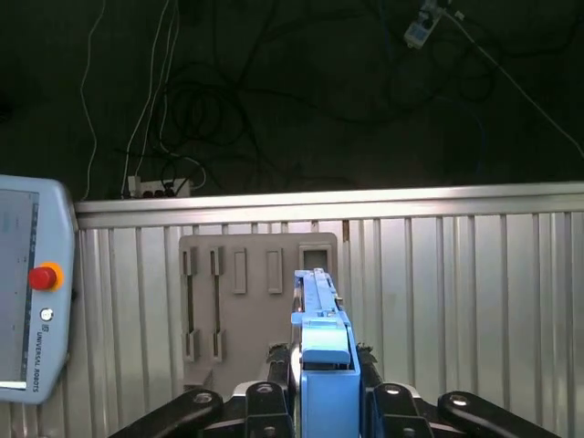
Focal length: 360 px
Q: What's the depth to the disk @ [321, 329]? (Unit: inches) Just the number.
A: 5.6
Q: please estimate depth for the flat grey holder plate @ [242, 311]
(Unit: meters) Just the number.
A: 0.472
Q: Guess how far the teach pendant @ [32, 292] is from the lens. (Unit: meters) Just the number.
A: 0.463
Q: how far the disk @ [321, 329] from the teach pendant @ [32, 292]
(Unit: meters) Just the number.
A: 0.476
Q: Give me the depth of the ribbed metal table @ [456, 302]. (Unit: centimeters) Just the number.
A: 46.4
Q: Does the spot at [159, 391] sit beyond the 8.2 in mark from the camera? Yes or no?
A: Yes.
